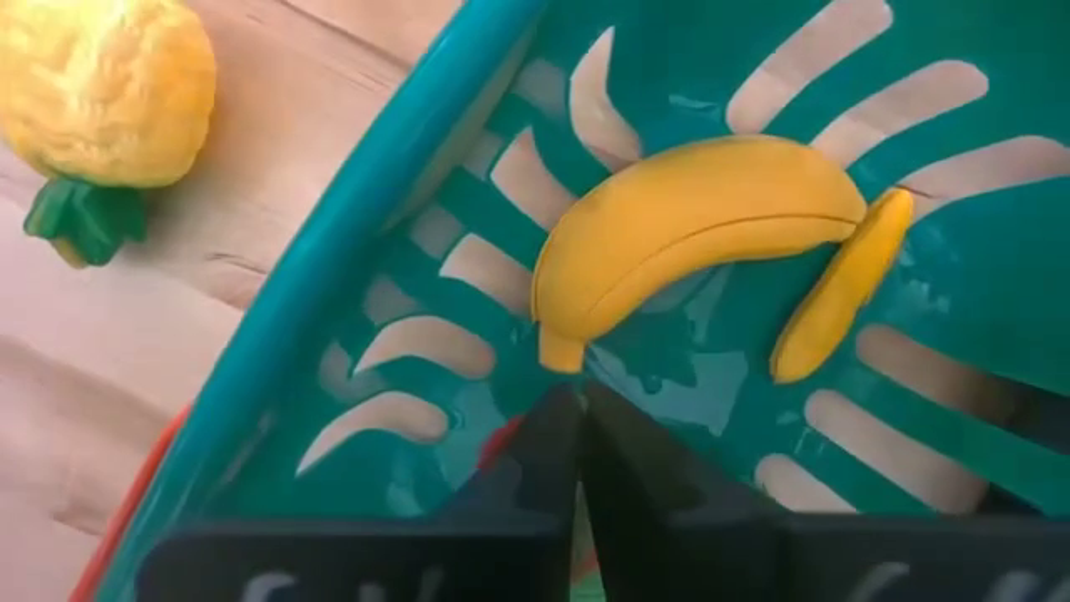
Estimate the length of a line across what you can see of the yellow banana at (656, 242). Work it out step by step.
Physical span ≈ 8.7 cm
Opposite edges: (531, 304), (825, 159)
Span in the image = √((825 - 531)² + (304 - 159)²) = 328 px
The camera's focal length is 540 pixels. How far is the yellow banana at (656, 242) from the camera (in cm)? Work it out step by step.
Depth = focal length × physical span / span in the image = 540 × 8.7 / 328 = 14.3 cm
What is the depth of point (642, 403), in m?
0.170
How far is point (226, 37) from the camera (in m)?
0.164
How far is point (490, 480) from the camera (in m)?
0.065
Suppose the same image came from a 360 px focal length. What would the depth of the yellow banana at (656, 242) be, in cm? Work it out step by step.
Depth = focal length × physical span / span in the image = 360 × 8.7 / 328 = 9.5 cm
